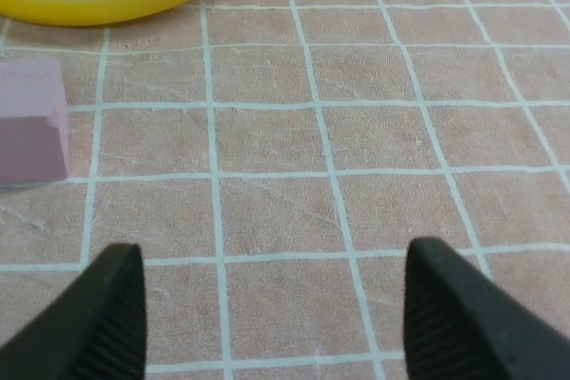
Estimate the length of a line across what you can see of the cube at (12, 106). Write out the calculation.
Physical size: about 4.7 cm
Endpoints: (8, 61), (19, 183)
Size in pixels = sqrt((19 - 8)^2 + (183 - 61)^2) = 122 px
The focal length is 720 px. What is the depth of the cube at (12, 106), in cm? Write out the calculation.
Depth = focal length * physical size / size in pixels = 720 * 4.7 / 122 = 27.7 cm
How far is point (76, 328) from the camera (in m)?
0.087
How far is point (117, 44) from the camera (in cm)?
34.2
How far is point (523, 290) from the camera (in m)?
0.251
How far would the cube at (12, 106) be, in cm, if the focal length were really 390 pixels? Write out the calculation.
Depth = focal length * physical size / size in pixels = 390 * 4.7 / 122 = 15.0 cm
